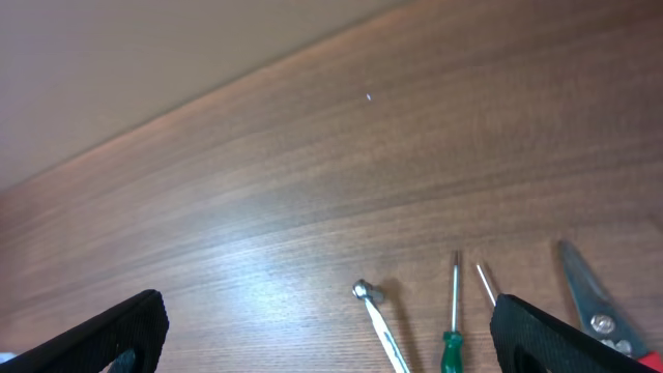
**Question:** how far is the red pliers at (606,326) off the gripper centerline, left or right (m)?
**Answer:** right by 0.186

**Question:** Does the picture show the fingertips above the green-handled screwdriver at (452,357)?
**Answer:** yes

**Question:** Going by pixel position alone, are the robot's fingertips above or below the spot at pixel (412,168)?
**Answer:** below

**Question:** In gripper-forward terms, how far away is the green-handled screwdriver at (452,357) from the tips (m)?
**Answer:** 0.107

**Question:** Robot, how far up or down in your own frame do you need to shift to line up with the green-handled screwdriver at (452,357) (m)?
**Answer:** down by 0.156

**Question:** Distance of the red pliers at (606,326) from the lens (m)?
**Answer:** 0.223

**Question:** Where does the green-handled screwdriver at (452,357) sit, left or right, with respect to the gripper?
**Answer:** right

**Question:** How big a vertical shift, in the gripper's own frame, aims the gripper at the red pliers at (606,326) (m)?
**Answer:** down by 0.108

